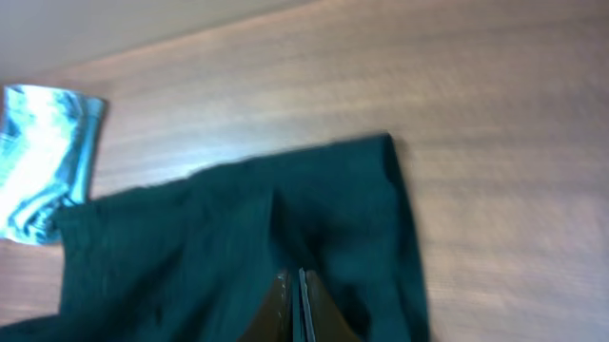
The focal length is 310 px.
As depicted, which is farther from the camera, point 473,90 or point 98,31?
point 98,31

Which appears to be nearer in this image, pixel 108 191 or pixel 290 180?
pixel 290 180

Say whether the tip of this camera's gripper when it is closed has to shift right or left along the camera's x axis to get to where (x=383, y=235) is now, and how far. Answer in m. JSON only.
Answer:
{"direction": "right", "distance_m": 0.083}

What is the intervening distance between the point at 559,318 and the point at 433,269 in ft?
0.325

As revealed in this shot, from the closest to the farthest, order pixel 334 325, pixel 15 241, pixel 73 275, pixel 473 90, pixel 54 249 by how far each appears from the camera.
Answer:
pixel 334 325, pixel 473 90, pixel 73 275, pixel 54 249, pixel 15 241

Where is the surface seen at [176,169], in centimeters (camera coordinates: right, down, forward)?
(-18.2, -0.1, 44.8)

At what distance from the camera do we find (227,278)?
36.9cm

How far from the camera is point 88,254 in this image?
0.455 metres

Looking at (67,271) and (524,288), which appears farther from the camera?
(67,271)

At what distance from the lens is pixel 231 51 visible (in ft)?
1.544

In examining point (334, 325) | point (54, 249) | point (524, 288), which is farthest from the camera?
point (54, 249)

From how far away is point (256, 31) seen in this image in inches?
18.18

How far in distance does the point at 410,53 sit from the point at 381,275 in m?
0.253

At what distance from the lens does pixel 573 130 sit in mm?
281

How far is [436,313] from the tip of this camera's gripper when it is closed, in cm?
24.5

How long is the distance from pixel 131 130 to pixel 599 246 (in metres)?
0.600

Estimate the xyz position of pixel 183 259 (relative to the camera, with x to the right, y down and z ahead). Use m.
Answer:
(-0.153, 0.116, 0.398)

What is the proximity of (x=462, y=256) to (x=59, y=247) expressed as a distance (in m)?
0.586

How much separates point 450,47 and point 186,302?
43.5 centimetres

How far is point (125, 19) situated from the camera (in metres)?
0.490

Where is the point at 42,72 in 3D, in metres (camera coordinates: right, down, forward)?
(-0.566, -0.213, 0.668)

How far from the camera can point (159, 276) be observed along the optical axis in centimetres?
40.3

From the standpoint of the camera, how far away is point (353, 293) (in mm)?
307

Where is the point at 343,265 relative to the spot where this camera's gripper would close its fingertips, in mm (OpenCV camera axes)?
(44, 64, 223)

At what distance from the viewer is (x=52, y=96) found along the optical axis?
0.508 metres

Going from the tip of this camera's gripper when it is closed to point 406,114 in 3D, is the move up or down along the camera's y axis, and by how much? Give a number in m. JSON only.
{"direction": "up", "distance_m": 0.097}

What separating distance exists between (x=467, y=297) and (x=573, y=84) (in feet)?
0.741
